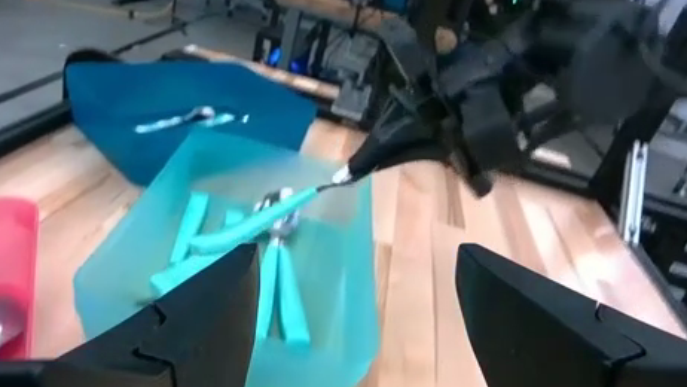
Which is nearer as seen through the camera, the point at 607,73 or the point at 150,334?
the point at 150,334

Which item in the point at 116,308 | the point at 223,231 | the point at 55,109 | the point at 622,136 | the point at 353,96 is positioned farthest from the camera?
the point at 353,96

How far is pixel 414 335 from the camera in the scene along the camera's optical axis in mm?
408

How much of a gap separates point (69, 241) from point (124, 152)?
0.101 meters

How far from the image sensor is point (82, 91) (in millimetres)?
519

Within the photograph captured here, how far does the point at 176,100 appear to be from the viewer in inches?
24.52

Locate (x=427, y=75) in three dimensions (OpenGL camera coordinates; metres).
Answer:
(0.063, 0.090, -0.370)

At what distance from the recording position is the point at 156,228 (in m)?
0.388

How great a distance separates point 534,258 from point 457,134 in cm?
24.8

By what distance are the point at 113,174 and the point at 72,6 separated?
3.886 meters

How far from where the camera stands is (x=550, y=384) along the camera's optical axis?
0.074m

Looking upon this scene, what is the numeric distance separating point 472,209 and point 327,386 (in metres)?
0.398

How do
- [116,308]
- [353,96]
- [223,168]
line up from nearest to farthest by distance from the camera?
[116,308], [223,168], [353,96]

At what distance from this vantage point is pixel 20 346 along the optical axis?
0.928 feet

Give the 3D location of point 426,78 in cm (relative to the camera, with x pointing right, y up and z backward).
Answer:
(6.2, 8.8, -37.2)

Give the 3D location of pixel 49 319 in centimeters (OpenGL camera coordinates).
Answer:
(-20.2, -8.6, -31.9)

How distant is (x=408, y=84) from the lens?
1.257 feet

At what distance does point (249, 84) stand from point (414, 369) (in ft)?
1.479

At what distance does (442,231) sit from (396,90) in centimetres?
21.5

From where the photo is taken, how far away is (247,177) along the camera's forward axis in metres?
0.488

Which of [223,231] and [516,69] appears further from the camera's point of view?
[223,231]

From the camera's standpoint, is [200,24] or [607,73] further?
[200,24]

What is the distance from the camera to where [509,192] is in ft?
2.328
